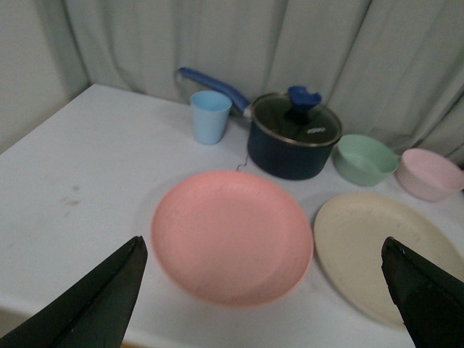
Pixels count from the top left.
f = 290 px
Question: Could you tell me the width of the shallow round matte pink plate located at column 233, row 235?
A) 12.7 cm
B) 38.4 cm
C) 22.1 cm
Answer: C) 22.1 cm

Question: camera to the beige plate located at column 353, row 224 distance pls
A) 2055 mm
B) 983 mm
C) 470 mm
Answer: C) 470 mm

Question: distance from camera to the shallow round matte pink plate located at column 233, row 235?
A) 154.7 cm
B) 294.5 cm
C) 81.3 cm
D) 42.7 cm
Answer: D) 42.7 cm

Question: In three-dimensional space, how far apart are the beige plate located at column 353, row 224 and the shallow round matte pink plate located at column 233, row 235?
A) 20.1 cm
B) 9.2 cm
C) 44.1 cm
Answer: A) 20.1 cm

